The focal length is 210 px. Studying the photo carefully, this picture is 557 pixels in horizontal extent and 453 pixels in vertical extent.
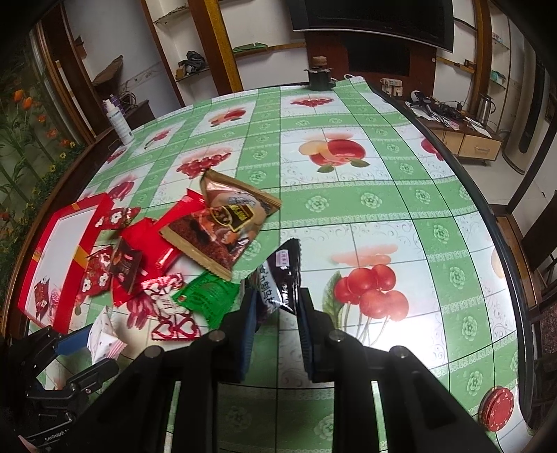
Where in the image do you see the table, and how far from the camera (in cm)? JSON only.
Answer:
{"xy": [383, 209], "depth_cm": 19.8}

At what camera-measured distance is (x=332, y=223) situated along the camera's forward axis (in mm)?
200

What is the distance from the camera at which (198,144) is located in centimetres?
35.9

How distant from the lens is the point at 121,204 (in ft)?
0.996

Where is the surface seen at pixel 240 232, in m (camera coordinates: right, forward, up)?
(-0.031, 0.192, 0.007)

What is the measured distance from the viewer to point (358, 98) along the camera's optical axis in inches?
15.03

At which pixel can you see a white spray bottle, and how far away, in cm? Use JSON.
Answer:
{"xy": [118, 118], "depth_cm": 44.3}

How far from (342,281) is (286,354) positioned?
7.3 cm

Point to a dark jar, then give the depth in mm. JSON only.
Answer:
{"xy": [319, 75], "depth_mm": 400}

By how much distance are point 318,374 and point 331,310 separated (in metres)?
0.093

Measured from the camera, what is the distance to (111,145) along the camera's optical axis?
103.3cm

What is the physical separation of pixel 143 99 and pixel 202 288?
6.190 ft

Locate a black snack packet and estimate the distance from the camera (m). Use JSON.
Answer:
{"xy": [284, 275], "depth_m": 0.112}

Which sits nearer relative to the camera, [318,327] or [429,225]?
[318,327]

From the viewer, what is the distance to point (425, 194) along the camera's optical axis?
0.199 metres

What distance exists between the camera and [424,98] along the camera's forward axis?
1.036m

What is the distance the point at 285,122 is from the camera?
0.340m

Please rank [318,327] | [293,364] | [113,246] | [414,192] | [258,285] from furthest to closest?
[113,246] > [414,192] > [293,364] > [258,285] > [318,327]

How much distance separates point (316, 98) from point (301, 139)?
0.672ft

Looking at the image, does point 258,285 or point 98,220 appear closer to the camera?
point 258,285

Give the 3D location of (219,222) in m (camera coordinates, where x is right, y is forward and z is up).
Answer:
(-0.050, 0.186, 0.016)
